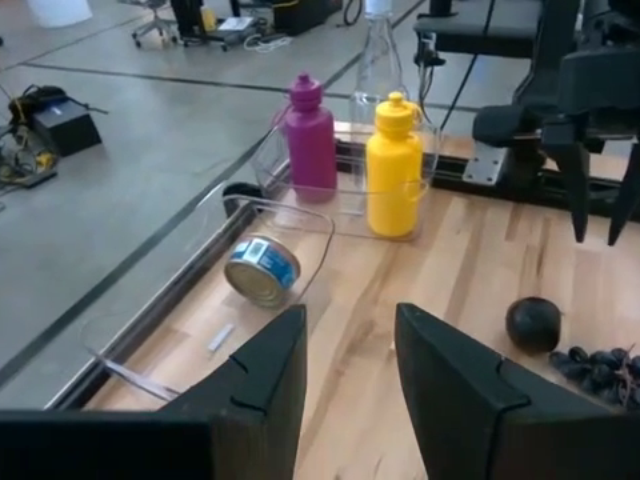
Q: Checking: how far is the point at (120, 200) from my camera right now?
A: 239.0 cm
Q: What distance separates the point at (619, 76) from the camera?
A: 25.7 cm
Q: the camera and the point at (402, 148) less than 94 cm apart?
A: yes
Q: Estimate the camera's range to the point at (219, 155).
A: 268.7 cm
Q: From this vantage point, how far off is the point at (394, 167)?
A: 54.0 cm
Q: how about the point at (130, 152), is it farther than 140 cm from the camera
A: yes
